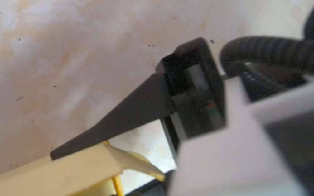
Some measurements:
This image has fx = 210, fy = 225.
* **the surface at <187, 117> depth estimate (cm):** 10.8
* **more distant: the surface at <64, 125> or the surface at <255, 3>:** surface at <255, 3>
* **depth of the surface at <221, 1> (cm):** 30.2
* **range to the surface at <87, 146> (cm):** 11.7
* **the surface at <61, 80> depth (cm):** 20.5
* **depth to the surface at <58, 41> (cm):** 21.0
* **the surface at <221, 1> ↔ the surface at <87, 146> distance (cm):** 27.0
